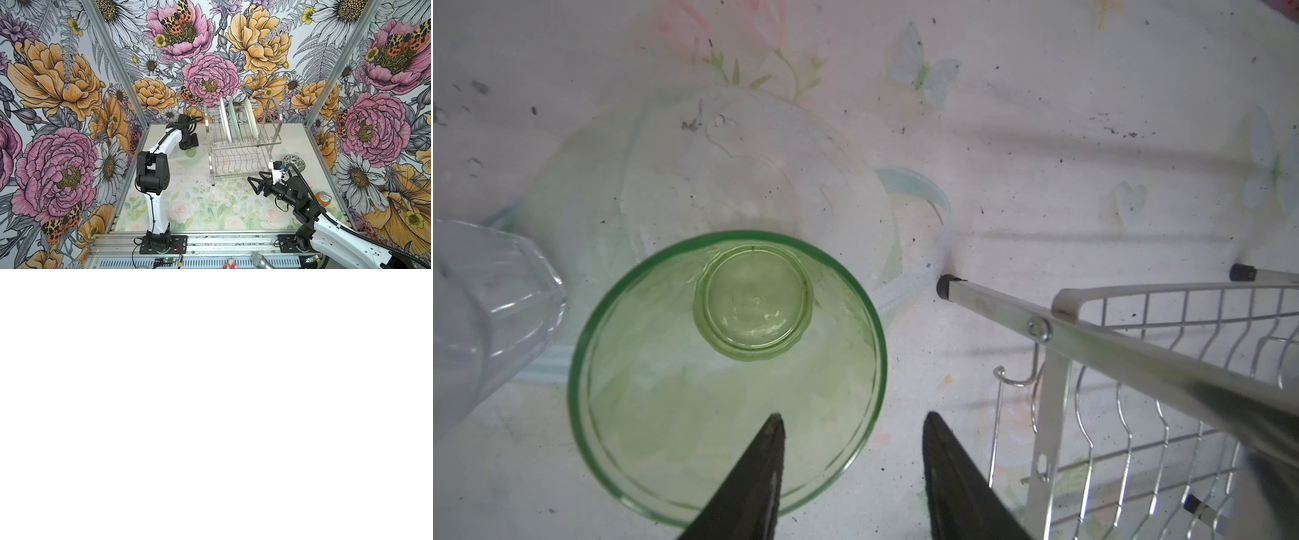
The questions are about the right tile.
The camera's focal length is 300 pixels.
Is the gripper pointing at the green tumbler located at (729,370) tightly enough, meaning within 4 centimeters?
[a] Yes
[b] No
[b] No
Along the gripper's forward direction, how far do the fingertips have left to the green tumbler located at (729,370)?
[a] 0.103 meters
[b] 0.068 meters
[b] 0.068 meters
